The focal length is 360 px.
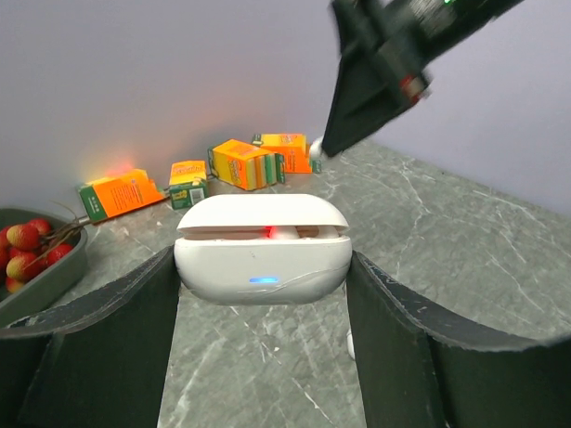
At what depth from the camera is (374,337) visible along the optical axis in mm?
101

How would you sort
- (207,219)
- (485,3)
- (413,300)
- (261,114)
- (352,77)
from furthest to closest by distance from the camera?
(261,114) > (352,77) > (485,3) > (207,219) > (413,300)

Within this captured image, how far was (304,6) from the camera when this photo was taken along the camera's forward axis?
805mm

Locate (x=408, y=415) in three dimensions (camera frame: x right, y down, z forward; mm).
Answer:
(26, 42, 75)

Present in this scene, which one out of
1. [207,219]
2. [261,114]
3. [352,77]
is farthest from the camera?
[261,114]

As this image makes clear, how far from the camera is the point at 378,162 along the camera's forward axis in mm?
877

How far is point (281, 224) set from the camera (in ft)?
0.437

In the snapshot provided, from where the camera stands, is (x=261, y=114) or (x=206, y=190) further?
(x=261, y=114)

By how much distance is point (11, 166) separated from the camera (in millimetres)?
624

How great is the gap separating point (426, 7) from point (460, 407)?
270 mm

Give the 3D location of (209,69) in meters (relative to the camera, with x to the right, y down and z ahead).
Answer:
(-0.158, -0.300, 0.751)

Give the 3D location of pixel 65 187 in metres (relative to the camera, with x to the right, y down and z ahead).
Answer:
(-0.425, -0.052, 0.692)

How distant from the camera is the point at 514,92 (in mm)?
704

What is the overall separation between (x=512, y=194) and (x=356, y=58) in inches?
25.95

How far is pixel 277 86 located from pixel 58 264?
1.968ft

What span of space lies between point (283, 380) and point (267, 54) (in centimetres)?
67.6

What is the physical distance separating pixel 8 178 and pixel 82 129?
150 mm

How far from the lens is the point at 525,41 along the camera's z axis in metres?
0.661

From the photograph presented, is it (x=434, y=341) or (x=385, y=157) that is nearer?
(x=434, y=341)

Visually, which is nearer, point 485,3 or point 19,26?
point 485,3

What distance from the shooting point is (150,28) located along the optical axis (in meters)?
0.653

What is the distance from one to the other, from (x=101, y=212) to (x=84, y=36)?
30.3 centimetres

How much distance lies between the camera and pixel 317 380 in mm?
410
